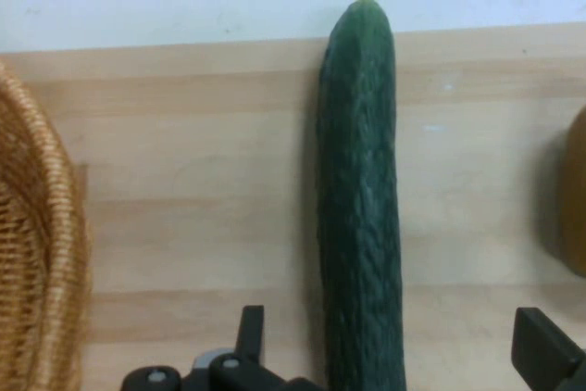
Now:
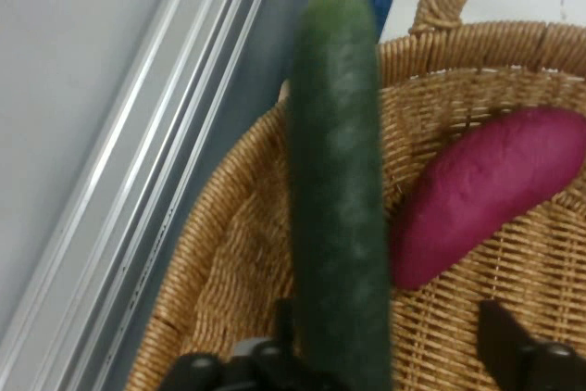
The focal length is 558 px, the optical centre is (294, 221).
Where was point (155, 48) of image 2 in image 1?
out of view
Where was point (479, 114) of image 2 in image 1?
out of view
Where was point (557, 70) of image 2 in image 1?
out of view
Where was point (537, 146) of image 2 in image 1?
out of view
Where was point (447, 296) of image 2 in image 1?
out of view
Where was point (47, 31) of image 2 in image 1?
out of view
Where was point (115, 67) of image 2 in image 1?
out of view
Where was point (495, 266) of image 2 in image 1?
out of view
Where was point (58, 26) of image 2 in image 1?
out of view
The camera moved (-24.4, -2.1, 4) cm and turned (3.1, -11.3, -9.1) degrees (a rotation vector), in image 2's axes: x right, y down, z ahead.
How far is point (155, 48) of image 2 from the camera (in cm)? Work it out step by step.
Match in image 1: out of view, so can't triangulate
Depth by eye: about 38.7 cm
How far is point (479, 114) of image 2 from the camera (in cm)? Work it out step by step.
Match in image 1: out of view, so can't triangulate
Depth by eye: about 27.1 cm
